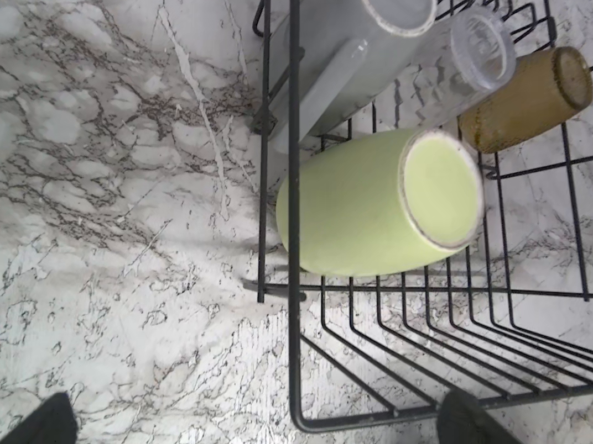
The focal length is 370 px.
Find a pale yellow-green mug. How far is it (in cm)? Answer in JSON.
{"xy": [390, 190], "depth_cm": 17.5}
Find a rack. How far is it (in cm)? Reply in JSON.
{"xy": [390, 338], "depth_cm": 31.1}
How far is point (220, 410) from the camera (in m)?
0.247
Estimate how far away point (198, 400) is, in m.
0.243
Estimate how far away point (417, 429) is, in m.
0.309
